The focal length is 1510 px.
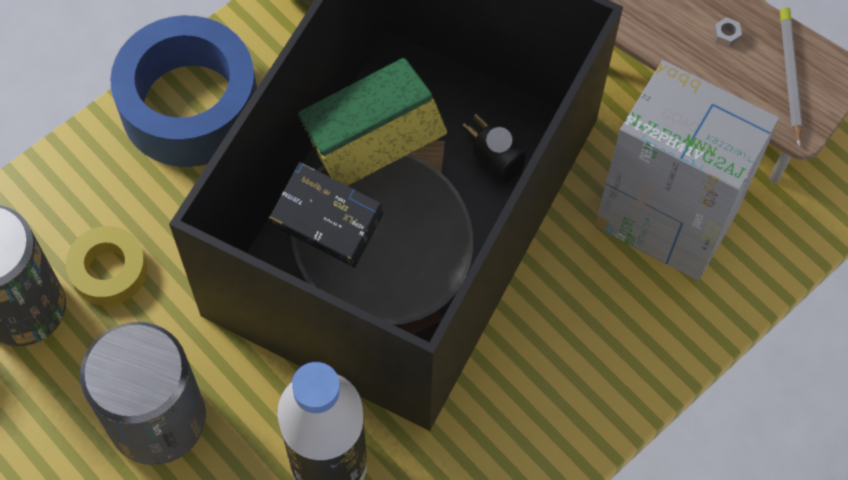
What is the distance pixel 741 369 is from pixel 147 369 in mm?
1288

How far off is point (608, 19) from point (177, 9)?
55.88 inches

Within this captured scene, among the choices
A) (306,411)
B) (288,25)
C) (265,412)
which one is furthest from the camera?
(288,25)

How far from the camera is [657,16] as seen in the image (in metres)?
1.21

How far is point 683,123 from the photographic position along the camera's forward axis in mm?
1062

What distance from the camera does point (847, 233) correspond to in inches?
47.55

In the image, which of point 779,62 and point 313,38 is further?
point 779,62

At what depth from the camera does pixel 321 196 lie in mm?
1057

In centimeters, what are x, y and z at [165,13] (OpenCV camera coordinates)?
(-40.8, -35.7, 238.9)

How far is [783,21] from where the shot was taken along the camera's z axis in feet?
3.94

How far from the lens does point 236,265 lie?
40.32 inches

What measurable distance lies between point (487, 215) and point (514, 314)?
8.6 centimetres

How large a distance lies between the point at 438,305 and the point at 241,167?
0.573 ft

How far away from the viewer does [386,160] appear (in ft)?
3.58

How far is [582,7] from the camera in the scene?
1.11 metres

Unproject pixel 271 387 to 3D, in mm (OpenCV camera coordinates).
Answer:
(-116, 112, 1150)

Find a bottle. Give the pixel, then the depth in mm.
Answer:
(323,426), 983 mm

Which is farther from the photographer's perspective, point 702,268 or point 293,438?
point 702,268
